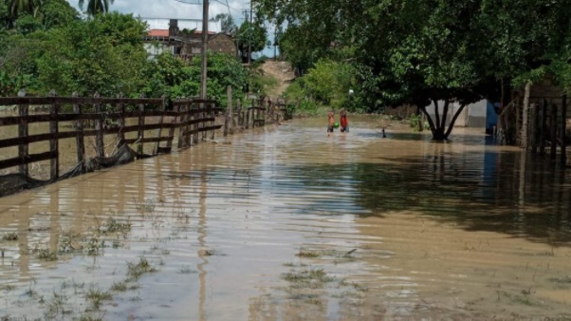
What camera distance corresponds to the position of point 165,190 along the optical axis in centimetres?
1439

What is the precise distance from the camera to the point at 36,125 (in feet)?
136

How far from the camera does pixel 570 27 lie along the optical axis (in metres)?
11.5

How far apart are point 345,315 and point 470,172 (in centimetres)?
1396

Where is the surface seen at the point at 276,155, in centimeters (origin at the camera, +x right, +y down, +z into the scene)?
(-26, -15, 2430)

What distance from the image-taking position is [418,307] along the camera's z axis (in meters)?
6.55

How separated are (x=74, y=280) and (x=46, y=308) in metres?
0.92

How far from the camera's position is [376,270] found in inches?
313

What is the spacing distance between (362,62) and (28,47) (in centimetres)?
4049

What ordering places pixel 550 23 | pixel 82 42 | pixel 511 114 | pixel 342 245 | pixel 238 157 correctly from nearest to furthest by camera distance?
pixel 342 245, pixel 550 23, pixel 238 157, pixel 511 114, pixel 82 42

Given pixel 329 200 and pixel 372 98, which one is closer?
pixel 329 200

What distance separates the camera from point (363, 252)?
29.2ft

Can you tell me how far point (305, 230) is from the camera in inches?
405

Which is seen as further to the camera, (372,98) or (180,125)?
(372,98)

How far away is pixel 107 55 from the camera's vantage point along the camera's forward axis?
152ft

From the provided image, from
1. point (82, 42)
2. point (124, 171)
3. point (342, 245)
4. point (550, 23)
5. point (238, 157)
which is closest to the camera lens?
point (342, 245)

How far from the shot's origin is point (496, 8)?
1262cm

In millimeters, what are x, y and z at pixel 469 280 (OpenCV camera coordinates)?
(1651, 1074, 7578)

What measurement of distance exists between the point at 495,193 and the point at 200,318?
10054 millimetres

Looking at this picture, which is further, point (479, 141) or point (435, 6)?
point (479, 141)

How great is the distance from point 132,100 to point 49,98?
17.4ft

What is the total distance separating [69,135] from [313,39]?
5159 millimetres

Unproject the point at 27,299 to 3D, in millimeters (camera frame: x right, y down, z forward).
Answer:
(-2004, 1077, 6562)
